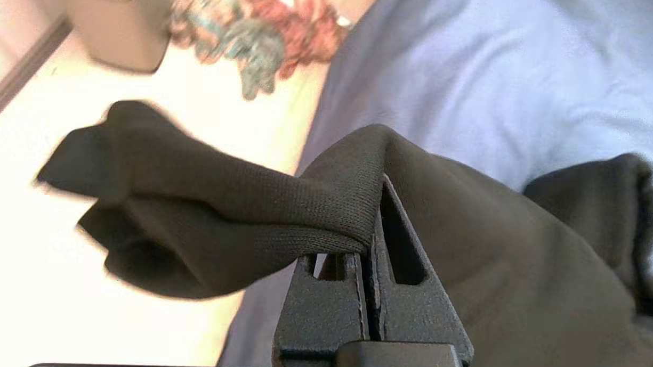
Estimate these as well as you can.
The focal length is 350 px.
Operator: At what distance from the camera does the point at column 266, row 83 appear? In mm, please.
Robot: 1018 millimetres
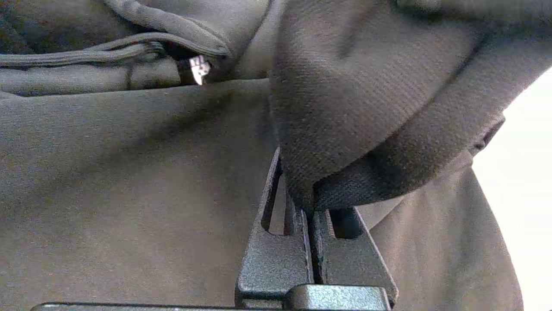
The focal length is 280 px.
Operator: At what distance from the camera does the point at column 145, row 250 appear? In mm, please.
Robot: 177 millimetres
